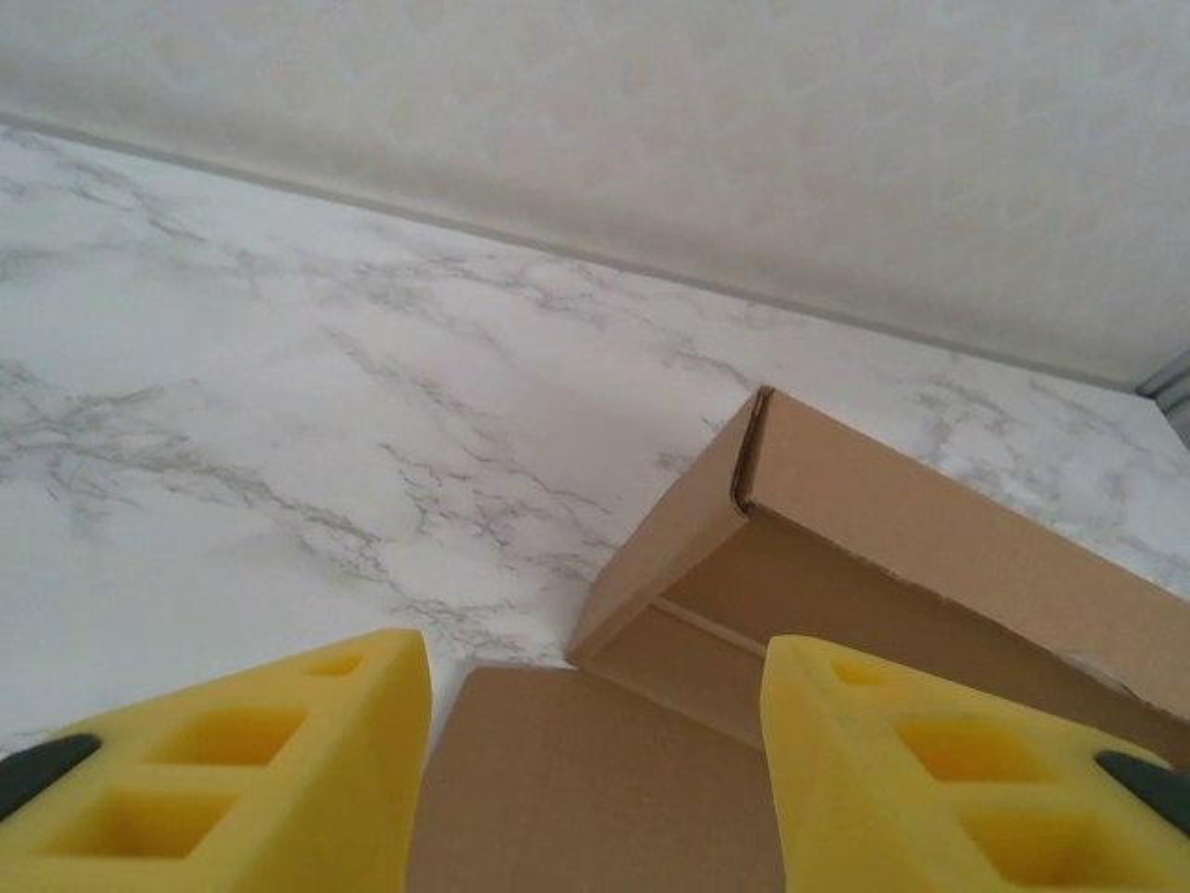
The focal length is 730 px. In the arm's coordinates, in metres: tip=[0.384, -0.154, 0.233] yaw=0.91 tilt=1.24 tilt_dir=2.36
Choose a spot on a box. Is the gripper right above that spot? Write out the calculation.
Box: pixel (605, 776)
Spot straight below the gripper: below the picture
Gap right in the picture ≈ 0.083 m
Gap up in the picture ≈ 0.052 m
Picture right, in the arm's axes = (cos(yaw), sin(yaw)) = (cos(0.91), sin(0.91)) = (0.614, 0.790)
Picture up, in the arm's axes = (-sin(yaw), cos(yaw)) = (-0.790, 0.614)
Move = gap right × picture right + gap up × picture up = 0.083 × (0.614, 0.790) + 0.052 × (-0.790, 0.614) = (0.010, 0.097) m
Goal = tip + move = (0.384, -0.154) + (0.010, 0.097) = (0.394, -0.057) m
Length of the move = √(0.010² + 0.097²) = 0.098 m
Lined up (within 0.02 m)? 0.098 ≥ 0.02, so no
